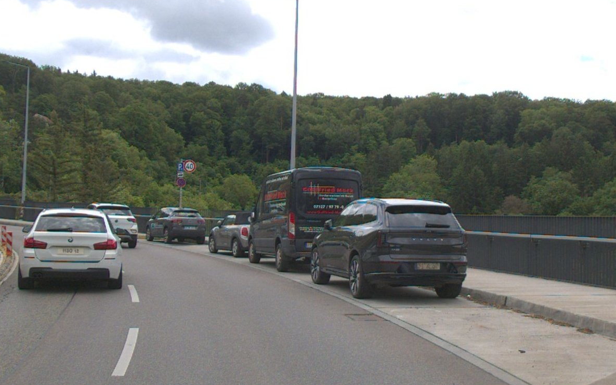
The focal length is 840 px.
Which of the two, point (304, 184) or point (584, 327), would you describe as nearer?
point (584, 327)

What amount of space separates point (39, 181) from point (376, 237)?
205 feet

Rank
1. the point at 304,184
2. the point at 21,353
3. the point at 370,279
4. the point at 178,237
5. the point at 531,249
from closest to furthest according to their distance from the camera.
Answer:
1. the point at 21,353
2. the point at 370,279
3. the point at 531,249
4. the point at 304,184
5. the point at 178,237

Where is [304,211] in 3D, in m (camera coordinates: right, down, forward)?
(-0.09, 0.44, 20.48)

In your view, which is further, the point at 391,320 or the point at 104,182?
the point at 104,182

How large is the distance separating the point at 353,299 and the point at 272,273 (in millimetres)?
5993

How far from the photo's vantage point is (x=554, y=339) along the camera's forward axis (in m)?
10.4

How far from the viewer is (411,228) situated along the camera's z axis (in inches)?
560

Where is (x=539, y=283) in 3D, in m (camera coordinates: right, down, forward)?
(4.58, 1.71, 16.60)

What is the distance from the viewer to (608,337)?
34.8 feet

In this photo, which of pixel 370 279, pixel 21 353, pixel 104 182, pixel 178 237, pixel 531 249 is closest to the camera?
pixel 21 353

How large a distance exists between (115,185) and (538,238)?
45.9m

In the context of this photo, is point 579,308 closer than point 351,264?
Yes

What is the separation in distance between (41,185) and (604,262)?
64796 mm

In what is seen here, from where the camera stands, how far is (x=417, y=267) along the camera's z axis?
14303 millimetres

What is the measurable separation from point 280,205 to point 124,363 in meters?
13.3

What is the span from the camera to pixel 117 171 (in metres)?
68.4

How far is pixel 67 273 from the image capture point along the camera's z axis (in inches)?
560

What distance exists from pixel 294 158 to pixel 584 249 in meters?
20.0

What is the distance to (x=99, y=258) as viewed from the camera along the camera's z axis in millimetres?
14387

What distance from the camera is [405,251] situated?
47.0ft

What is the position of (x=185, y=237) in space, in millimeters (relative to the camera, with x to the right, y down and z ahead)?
(-5303, 1858, 36231)

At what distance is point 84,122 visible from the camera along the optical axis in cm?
6698
